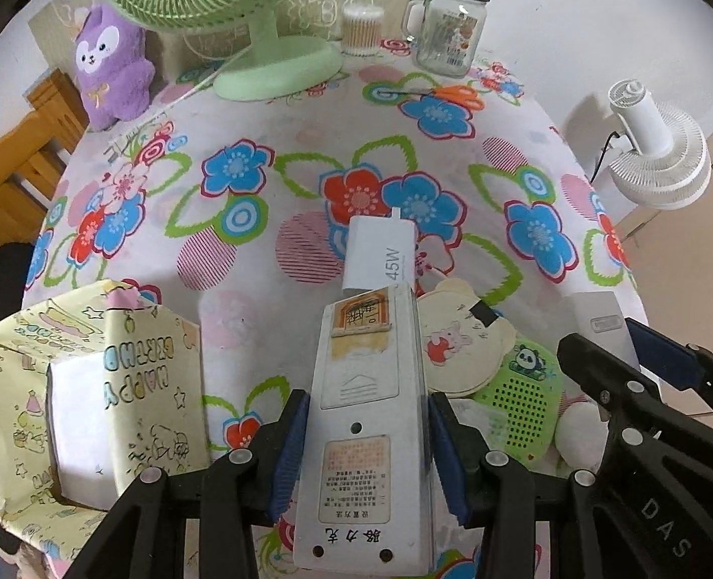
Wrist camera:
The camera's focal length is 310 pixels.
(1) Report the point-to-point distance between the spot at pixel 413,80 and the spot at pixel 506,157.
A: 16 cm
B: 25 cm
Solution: A
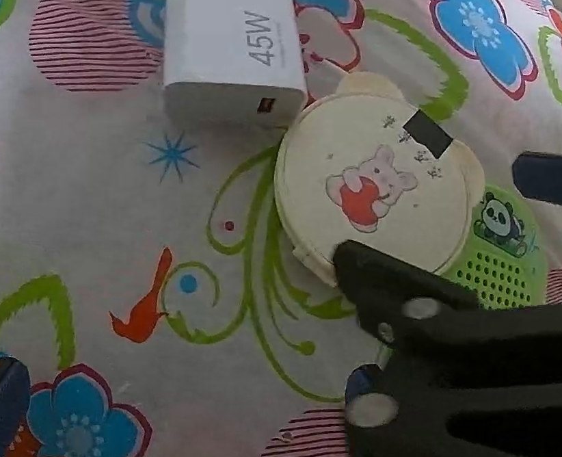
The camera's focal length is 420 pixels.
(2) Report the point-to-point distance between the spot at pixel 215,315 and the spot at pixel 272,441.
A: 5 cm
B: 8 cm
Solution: A
